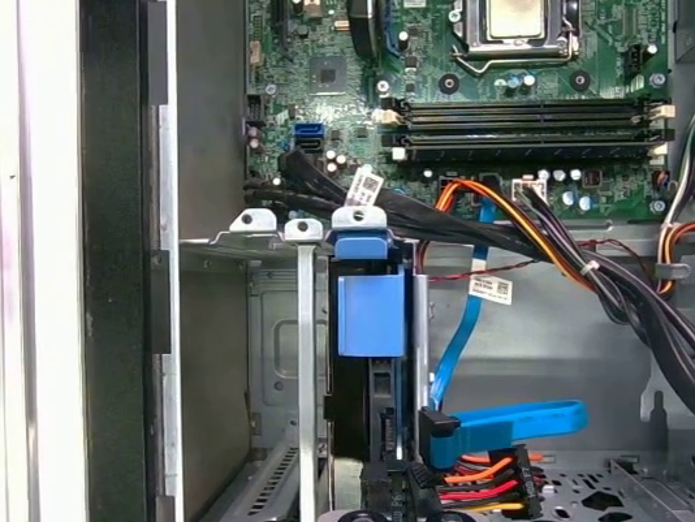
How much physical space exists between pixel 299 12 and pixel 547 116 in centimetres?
15.7

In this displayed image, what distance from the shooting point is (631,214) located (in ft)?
0.966

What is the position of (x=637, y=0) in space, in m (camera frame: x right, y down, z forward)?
(0.168, -0.151, 0.298)

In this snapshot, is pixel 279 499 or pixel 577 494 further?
pixel 577 494

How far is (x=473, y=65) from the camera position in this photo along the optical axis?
30.5 centimetres

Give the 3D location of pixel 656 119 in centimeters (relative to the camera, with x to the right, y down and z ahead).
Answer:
(17.1, -7.8, 28.1)

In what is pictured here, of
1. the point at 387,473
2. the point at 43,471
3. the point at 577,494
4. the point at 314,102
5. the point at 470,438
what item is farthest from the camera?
the point at 43,471

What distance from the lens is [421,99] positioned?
0.307 meters

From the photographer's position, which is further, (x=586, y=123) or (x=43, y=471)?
(x=43, y=471)

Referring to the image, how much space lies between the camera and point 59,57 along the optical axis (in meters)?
0.351

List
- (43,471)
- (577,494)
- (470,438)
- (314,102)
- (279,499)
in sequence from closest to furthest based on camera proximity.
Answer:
(470,438) < (279,499) < (577,494) < (314,102) < (43,471)

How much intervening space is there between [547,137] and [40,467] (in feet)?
1.260

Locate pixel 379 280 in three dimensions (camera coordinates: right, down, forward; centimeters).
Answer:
(1.0, 0.6, 16.6)

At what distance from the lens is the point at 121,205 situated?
15.7cm

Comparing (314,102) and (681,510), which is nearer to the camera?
(681,510)

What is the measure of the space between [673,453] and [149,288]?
30.2 cm

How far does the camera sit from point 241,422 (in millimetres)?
295

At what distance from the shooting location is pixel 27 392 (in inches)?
13.61

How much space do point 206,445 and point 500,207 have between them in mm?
180

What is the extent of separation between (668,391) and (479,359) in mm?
105

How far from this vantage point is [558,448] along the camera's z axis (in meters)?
0.310

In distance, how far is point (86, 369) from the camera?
15.6cm

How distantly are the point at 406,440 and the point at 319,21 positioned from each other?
0.251m
